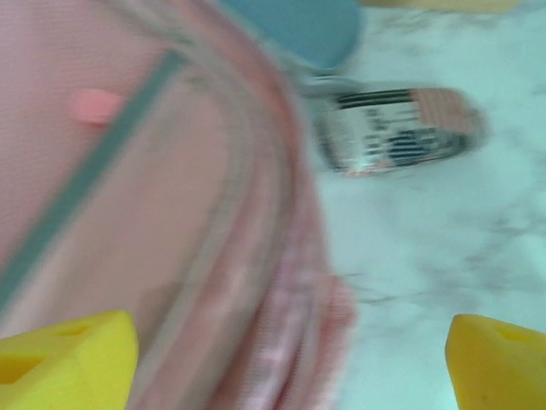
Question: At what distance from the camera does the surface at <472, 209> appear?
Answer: 13.5 in

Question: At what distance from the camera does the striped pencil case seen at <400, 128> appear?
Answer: 11.2 in

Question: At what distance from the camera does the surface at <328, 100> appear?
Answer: 11.1 in

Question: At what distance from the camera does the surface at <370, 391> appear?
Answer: 10.8 in

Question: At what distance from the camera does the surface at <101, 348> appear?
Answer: 3.2 in

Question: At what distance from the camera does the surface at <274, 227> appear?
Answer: 7.4 in

